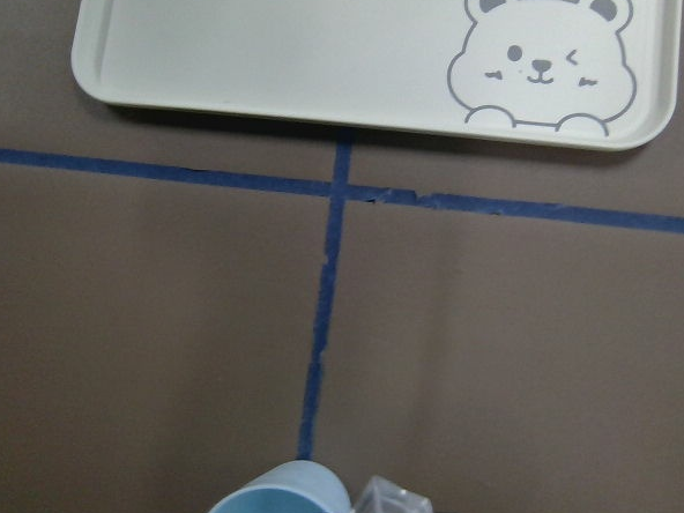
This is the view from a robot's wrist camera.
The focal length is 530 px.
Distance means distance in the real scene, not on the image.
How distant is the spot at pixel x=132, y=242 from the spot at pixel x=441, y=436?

Looks like 230 mm.

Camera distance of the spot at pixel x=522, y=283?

The spot at pixel x=522, y=283 sits about 320 mm away.

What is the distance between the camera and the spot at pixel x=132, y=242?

Looks like 349 mm.

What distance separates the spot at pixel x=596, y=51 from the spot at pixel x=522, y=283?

I'd say 151 mm.

